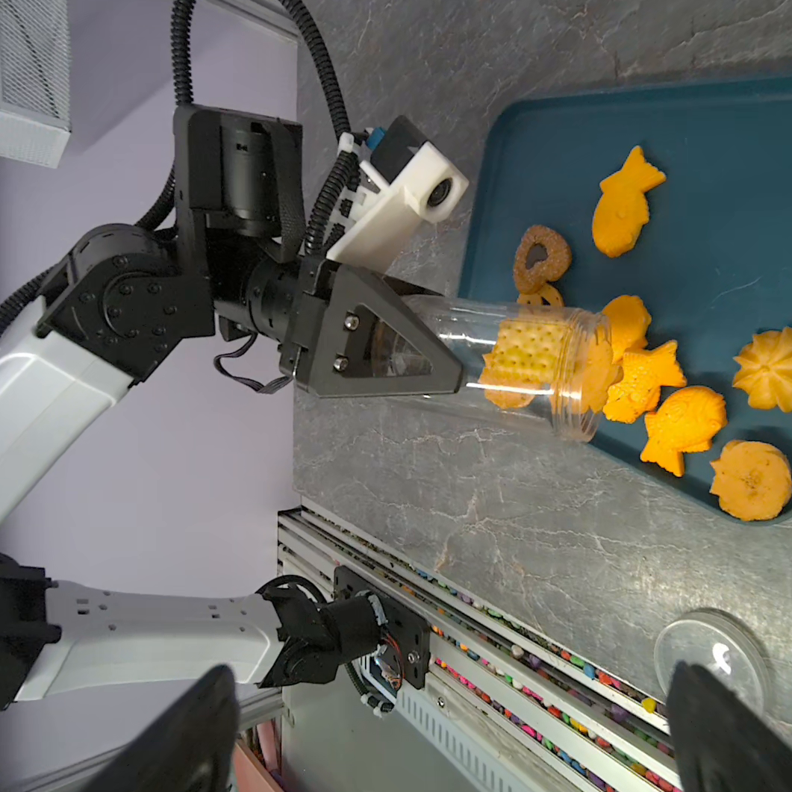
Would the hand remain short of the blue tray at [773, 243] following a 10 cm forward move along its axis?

Yep

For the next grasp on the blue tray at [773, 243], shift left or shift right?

Right

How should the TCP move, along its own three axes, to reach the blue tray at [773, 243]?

Right 17.7 cm / up 4.2 cm / forward 22.9 cm

